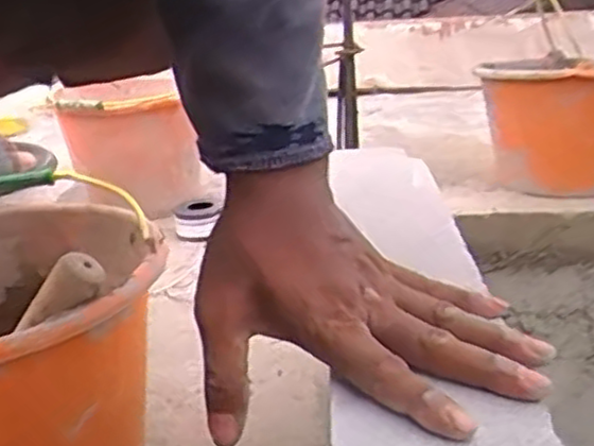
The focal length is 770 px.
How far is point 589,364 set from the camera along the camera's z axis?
3.910ft

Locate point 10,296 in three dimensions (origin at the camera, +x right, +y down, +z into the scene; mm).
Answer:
(-275, 71, 739)

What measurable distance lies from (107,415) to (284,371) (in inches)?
10.63

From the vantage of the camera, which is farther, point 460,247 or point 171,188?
point 171,188

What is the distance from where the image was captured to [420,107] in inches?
88.24

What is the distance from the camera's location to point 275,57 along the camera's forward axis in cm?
38.9

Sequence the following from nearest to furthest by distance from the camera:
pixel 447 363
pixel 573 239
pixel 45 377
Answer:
1. pixel 447 363
2. pixel 45 377
3. pixel 573 239

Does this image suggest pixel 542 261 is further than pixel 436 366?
Yes

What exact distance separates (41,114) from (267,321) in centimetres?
101.9

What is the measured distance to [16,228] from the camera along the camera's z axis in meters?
0.731

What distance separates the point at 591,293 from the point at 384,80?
4.875 ft

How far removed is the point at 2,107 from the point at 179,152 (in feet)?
0.979

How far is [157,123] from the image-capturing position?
1356mm

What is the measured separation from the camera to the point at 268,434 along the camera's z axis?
73.4 cm

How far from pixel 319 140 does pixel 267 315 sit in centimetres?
9.8

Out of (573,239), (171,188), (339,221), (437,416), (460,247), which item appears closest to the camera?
(437,416)

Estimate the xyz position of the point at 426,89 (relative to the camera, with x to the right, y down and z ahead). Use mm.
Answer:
(399, -409, 2365)

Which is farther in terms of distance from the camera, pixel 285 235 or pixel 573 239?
pixel 573 239

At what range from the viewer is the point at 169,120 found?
1.336m

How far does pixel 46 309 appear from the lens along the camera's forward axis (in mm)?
507

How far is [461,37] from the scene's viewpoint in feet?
8.407

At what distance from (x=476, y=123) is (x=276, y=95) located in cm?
157.0

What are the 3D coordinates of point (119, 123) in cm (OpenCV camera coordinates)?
(-32.1, -17.9, 139.2)
